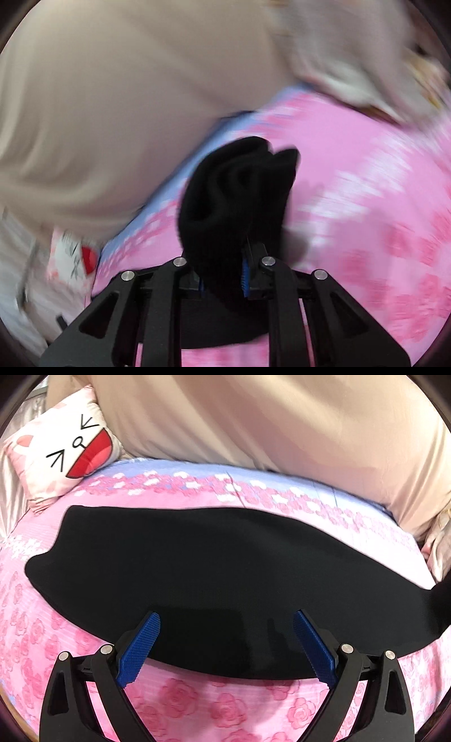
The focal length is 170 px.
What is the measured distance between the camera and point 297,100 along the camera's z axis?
1.124ft

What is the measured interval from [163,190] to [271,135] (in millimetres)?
402

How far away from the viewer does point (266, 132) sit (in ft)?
1.195

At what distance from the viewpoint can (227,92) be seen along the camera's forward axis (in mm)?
386

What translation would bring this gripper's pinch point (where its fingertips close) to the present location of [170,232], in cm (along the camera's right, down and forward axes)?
(-12.8, 8.2, 26.2)

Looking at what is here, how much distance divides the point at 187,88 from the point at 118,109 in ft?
0.570

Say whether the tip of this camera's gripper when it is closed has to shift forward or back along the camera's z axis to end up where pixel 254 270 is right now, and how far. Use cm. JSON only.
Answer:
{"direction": "back", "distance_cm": 5.3}

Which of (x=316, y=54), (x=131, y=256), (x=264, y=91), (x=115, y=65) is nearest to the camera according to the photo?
(x=316, y=54)

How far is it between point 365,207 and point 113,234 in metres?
0.918

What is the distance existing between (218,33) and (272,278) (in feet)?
1.400

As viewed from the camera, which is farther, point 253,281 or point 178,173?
point 178,173

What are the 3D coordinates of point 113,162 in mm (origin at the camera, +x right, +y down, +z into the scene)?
(-307, -60, 407)

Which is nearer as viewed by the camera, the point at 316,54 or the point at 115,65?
the point at 316,54

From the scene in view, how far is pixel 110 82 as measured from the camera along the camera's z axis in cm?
28.7

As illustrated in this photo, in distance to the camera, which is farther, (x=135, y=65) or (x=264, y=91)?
(x=264, y=91)

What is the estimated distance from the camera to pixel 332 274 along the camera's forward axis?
0.129m

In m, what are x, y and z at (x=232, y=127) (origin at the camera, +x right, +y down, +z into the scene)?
(0.026, -0.157, 0.469)

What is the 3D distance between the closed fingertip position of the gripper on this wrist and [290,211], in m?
0.119

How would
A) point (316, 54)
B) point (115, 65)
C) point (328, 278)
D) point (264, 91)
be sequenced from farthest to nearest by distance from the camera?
point (264, 91), point (115, 65), point (316, 54), point (328, 278)

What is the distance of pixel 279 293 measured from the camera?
0.182 ft

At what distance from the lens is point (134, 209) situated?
60.4 centimetres

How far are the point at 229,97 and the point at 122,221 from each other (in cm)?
63.6

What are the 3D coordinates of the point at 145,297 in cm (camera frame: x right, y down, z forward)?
(-3.7, 5.4, 6.3)

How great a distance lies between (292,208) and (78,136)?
20.50 inches

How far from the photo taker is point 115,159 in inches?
15.92

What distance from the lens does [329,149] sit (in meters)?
0.222

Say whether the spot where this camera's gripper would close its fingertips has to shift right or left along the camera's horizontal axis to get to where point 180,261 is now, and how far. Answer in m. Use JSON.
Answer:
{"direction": "left", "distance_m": 0.023}
